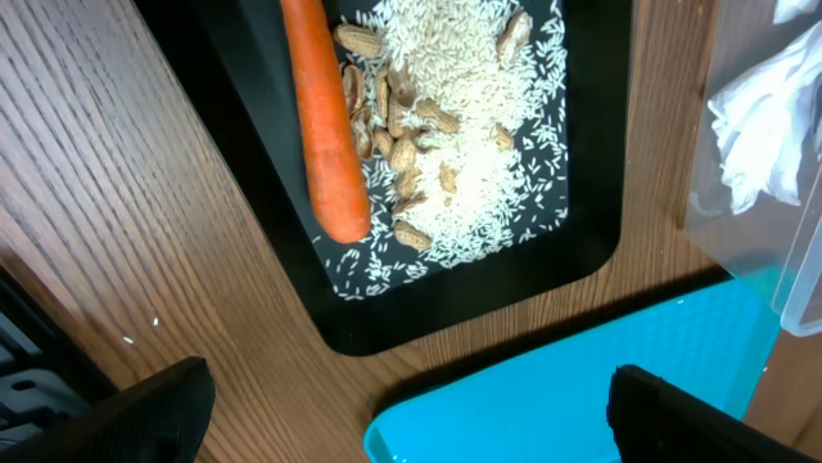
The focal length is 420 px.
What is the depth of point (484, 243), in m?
0.279
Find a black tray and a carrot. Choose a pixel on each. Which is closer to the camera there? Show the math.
Black tray: pixel (369, 326), depth ≈ 26.9 cm
Carrot: pixel (338, 192), depth ≈ 20.3 cm
Comparison: 20.3 < 26.9
Answer: carrot
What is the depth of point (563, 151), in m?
0.255
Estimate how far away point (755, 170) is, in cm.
27.7
